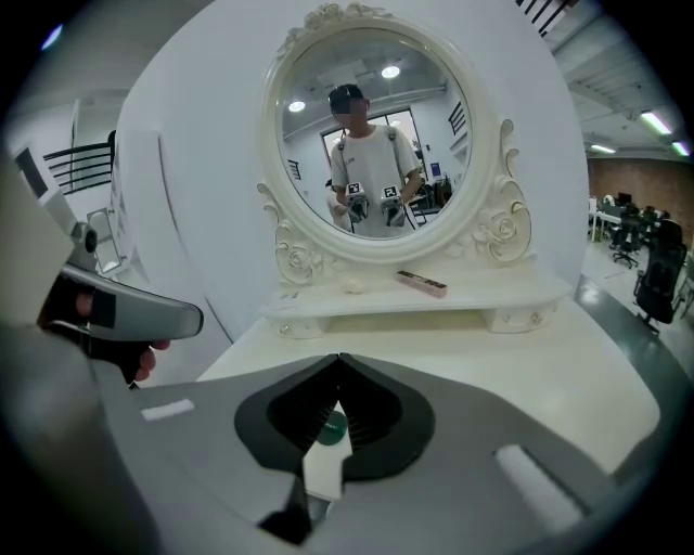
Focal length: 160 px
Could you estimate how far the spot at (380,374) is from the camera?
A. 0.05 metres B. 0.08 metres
B
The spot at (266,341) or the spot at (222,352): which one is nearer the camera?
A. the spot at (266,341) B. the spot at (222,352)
A
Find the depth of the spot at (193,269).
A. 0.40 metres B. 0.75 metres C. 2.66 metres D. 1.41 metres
B
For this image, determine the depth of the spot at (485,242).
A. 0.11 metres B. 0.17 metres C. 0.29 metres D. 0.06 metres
C
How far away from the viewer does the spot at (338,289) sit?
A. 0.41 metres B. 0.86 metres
A
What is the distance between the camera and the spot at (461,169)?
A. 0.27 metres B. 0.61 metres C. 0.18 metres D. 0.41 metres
A
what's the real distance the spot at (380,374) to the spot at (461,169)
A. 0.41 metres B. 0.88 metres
A
